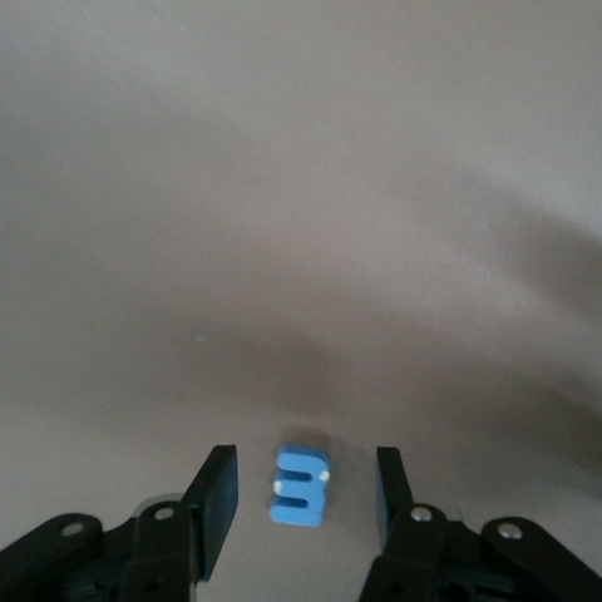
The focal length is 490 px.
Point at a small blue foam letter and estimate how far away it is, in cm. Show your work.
Position in the image: (301, 479)
Endpoints: (295, 525), (306, 446)
Size in the image = √((306 - 295)² + (525 - 446)²) = 80 px
Actual size ≈ 3.7 cm
Depth = focal length · actual size / size in the image = 490 · 3.7 / 80 = 22.7 cm
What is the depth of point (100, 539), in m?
0.11
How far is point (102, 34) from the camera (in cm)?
18.1
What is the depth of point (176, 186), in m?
0.19
